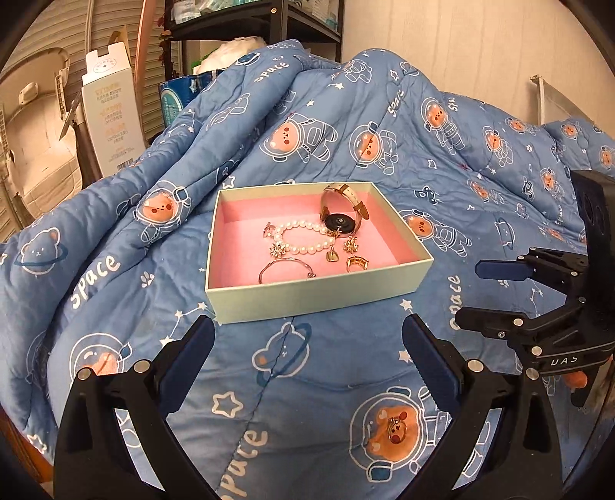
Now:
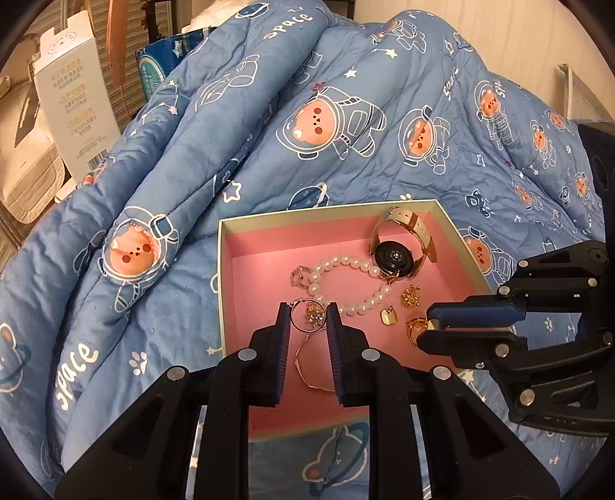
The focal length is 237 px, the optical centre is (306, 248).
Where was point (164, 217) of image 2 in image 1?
[183, 189]
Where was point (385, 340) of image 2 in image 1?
[328, 270]
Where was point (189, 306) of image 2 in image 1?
[192, 246]
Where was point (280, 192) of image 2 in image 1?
[261, 183]
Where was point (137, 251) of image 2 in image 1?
[162, 207]
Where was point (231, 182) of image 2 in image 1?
[228, 175]
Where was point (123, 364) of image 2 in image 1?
[136, 278]
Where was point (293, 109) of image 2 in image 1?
[272, 130]
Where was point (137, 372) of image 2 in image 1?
[144, 285]
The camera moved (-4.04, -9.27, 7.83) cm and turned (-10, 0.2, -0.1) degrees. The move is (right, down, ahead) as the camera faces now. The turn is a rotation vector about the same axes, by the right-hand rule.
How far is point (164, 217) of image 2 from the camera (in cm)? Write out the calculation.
Same point in image 1: (183, 189)
Lens distortion: too large to triangulate
Depth ≈ 16.3 cm
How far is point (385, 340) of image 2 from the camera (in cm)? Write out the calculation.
Same point in image 1: (328, 270)
Lens distortion: too large to triangulate
Depth ≈ 17.0 cm
